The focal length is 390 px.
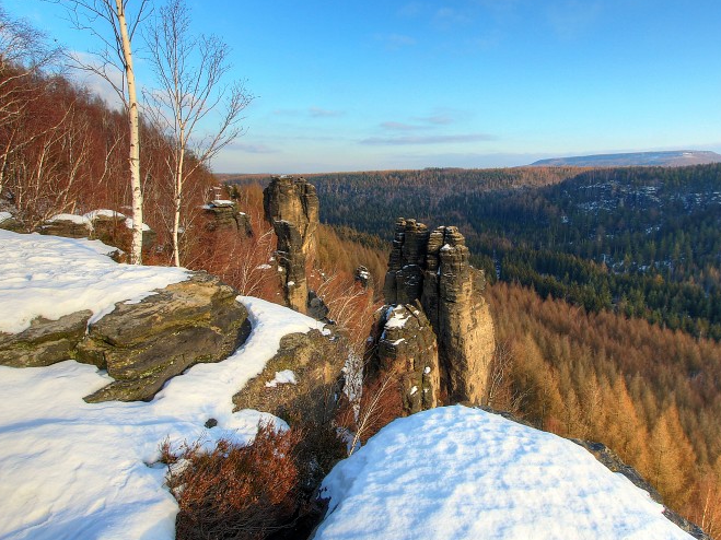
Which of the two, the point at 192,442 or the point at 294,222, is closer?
the point at 192,442

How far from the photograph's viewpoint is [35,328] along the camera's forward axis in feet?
25.2

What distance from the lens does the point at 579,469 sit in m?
6.31

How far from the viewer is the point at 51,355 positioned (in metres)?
7.74

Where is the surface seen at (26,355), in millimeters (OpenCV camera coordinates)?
(-5734, 1499, 7523)

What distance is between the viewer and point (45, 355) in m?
7.68

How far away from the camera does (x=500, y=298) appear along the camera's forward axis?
6912 cm

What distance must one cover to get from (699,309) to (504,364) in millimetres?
66820

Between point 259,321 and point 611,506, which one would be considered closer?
point 611,506

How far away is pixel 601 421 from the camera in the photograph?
26357 millimetres

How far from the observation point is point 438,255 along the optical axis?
24013 mm

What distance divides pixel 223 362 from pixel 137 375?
161cm

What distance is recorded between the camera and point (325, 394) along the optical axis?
9664mm

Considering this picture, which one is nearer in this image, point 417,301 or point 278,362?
point 278,362

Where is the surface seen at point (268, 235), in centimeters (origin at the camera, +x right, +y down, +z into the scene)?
(-758, -296, 3433)

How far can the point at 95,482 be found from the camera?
5431mm

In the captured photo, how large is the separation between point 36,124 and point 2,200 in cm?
416

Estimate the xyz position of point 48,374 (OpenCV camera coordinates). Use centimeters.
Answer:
(-533, 182, 744)

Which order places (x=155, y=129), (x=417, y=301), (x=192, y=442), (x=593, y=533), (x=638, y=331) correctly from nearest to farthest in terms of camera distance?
(x=593, y=533), (x=192, y=442), (x=155, y=129), (x=417, y=301), (x=638, y=331)

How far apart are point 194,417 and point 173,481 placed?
1.76 meters

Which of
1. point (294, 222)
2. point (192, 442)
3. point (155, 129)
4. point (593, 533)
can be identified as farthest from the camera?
point (294, 222)

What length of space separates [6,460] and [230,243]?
24688 mm

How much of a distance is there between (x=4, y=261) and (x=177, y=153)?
651cm
